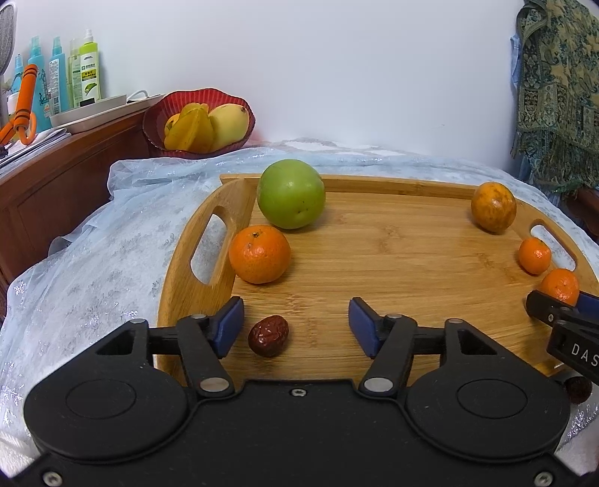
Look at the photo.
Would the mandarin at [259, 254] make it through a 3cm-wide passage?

nope

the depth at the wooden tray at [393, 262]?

about 21.3cm

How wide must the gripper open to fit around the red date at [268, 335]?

about 2.0cm

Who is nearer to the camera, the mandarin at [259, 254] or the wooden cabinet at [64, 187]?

the mandarin

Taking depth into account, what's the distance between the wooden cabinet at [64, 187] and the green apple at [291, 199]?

about 32.3cm

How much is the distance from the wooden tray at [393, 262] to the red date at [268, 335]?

about 12.1cm

